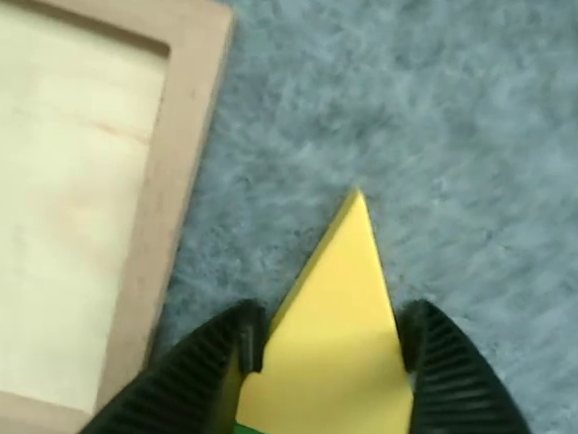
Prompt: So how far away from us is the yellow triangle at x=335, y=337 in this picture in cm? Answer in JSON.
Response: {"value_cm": 10.9}

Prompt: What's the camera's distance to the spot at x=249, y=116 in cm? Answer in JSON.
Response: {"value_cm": 10.2}

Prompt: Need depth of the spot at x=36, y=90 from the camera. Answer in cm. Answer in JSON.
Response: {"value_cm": 9.8}

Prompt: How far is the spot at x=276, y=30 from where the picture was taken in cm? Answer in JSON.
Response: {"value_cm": 9.5}

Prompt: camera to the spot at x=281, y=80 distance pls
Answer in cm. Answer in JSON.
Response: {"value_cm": 9.9}

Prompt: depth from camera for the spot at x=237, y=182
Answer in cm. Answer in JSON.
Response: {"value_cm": 10.7}

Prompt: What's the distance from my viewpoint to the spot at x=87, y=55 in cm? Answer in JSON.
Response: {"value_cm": 9.5}

